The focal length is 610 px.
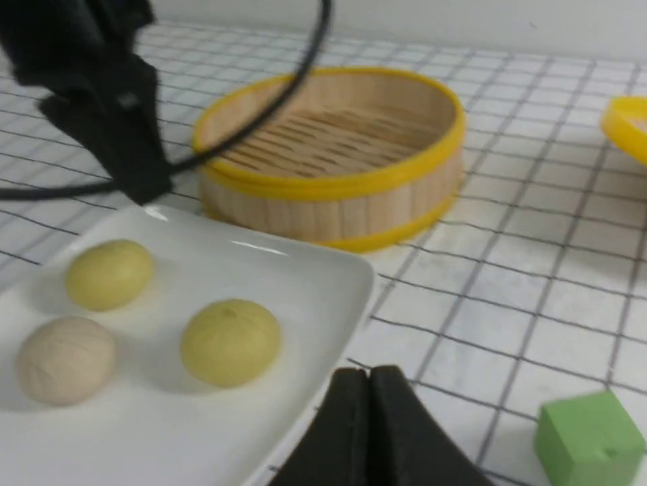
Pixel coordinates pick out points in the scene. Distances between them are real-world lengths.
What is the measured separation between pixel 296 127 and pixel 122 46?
0.917 ft

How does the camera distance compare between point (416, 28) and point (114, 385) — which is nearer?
point (114, 385)

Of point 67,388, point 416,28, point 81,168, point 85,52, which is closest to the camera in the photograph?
point 85,52

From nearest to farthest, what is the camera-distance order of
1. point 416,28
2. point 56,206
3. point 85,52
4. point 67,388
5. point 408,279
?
point 85,52, point 67,388, point 408,279, point 56,206, point 416,28

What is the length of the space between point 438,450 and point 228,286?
1.123 ft

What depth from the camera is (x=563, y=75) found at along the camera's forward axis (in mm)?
683

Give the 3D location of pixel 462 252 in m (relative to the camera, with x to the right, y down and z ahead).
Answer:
(0.101, 0.007, 0.439)

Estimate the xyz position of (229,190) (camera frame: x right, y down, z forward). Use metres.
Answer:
(-0.068, -0.038, 0.443)

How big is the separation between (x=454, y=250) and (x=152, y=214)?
9.14 inches

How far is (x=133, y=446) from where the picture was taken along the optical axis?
12.53 inches

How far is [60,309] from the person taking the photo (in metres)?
0.41

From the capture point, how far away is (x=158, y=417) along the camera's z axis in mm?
332

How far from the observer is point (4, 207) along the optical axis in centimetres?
56.1

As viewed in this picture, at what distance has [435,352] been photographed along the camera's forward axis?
0.36 meters

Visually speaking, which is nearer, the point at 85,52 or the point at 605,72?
the point at 85,52

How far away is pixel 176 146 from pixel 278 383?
0.35m

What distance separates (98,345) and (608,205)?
377 millimetres

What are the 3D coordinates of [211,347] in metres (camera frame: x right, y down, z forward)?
(-0.058, 0.055, 0.322)

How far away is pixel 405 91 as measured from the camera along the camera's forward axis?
0.56 m

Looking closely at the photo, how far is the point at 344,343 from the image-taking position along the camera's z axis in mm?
348

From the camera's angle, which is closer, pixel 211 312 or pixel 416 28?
pixel 211 312

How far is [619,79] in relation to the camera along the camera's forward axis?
0.66m

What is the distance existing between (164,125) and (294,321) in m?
0.37
